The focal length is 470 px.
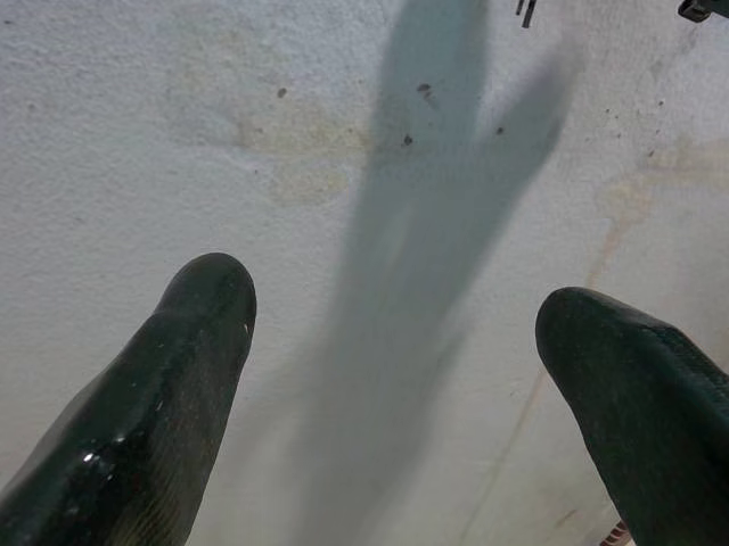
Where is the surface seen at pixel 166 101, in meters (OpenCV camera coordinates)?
(-0.081, -0.069, 0.186)

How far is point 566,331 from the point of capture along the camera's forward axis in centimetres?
9.4

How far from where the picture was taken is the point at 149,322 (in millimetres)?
74

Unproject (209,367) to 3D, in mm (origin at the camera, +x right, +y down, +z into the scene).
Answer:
(-25, 15, 74)

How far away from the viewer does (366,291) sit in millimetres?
279

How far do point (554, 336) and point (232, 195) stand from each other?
0.541 feet

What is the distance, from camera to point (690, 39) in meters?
0.244

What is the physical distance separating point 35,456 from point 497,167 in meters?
0.242

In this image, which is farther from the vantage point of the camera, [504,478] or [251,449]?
[504,478]

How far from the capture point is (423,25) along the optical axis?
0.200m

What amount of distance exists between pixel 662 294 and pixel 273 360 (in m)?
0.316

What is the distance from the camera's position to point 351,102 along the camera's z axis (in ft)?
0.689

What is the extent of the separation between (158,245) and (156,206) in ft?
0.067

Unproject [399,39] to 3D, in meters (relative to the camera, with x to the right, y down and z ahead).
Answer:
(0.014, -0.101, 0.200)

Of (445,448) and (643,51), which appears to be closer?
(643,51)

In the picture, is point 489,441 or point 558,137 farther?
point 489,441

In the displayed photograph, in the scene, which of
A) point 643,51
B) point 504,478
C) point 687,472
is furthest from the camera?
point 504,478

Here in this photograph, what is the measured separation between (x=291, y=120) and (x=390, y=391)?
0.214 m

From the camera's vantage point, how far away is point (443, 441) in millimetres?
408

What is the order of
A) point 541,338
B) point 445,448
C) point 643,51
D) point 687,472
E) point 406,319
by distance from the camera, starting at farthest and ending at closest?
point 445,448, point 406,319, point 643,51, point 541,338, point 687,472

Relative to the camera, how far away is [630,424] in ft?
0.237

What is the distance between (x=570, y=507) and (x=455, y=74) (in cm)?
60.9

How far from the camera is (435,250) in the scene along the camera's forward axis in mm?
277
